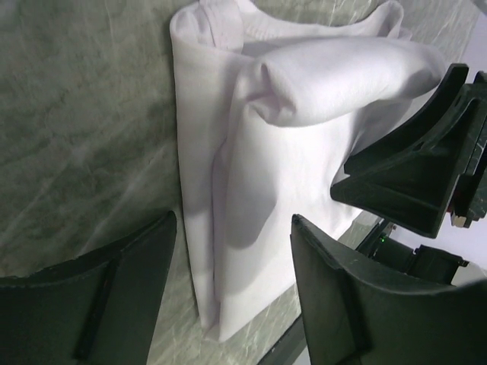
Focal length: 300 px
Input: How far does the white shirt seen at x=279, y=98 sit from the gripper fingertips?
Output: ~2.7 inches.
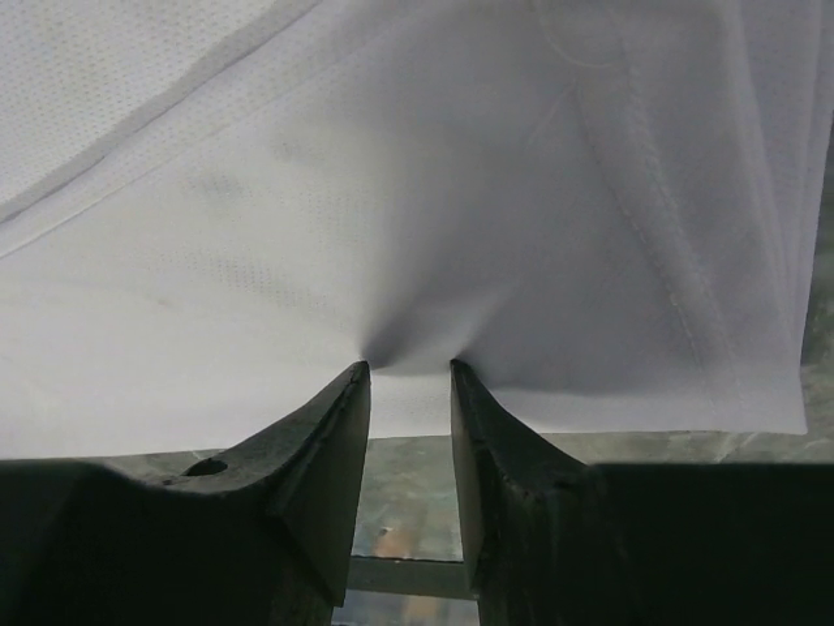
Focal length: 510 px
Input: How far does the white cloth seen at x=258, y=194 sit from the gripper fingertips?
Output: ~2.6 inches.
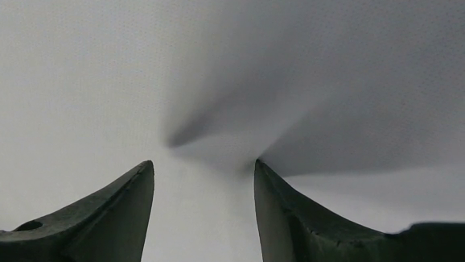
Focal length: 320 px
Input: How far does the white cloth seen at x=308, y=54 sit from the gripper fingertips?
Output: ~2.8 inches.
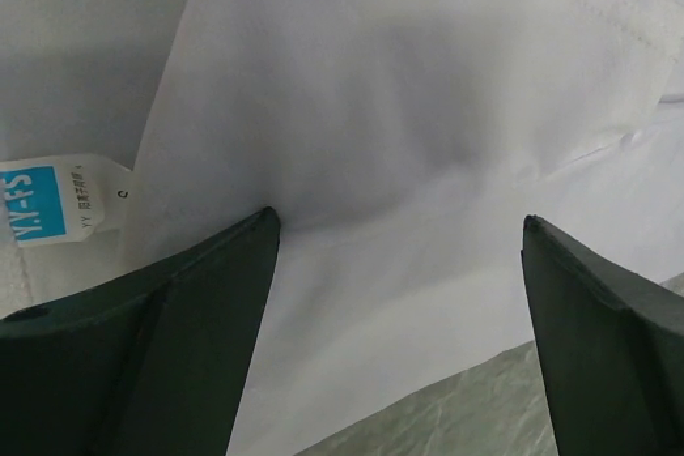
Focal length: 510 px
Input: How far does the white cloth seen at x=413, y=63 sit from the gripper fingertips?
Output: ~1.9 inches.
